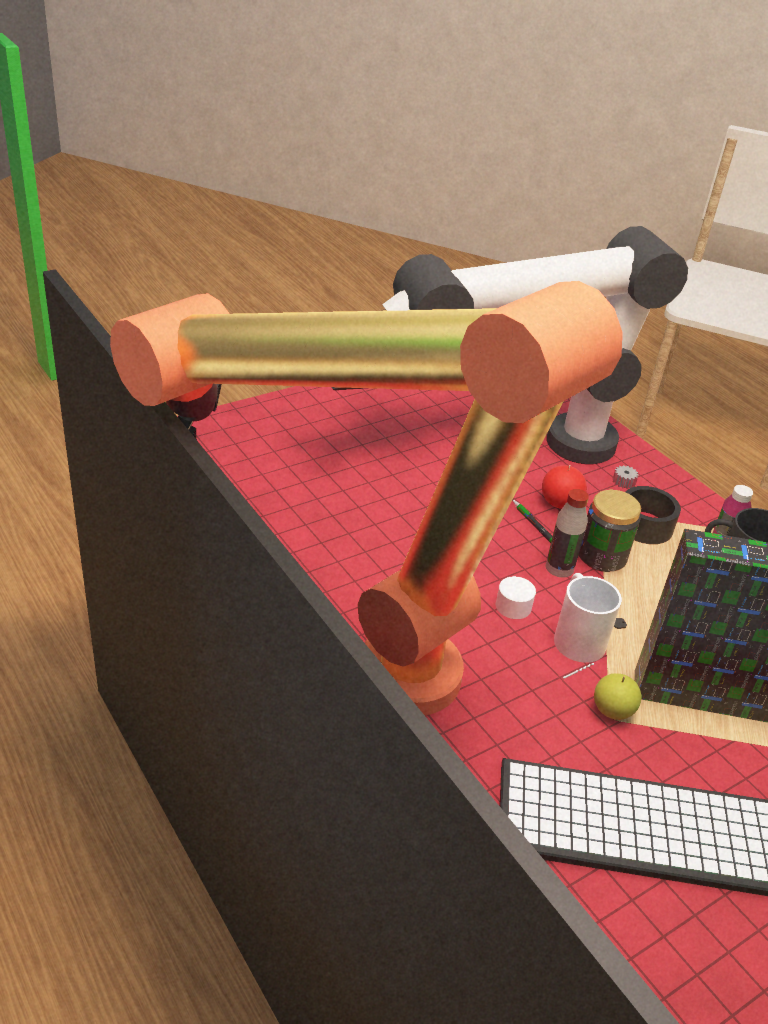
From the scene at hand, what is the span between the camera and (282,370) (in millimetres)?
1120

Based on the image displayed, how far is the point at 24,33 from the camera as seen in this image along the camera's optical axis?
4085mm

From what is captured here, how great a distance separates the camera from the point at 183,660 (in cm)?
149.9

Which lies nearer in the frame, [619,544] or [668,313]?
[619,544]

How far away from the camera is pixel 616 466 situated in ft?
5.981

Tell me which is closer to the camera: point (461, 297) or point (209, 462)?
point (209, 462)

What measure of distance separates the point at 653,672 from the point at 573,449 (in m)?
0.556

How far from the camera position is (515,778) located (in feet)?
4.086

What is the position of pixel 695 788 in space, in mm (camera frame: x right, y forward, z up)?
(387, 1261, -344)

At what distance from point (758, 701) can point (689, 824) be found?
0.746ft

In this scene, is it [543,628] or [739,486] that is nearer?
[543,628]

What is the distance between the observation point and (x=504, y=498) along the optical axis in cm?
109.3

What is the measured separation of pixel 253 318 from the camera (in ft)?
3.763

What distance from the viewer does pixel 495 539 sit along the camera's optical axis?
1.631 m

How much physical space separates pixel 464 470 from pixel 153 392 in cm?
39.8

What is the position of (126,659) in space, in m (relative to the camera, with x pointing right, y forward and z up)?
(-0.463, 1.823, -0.265)

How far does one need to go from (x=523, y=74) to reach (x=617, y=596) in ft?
8.995
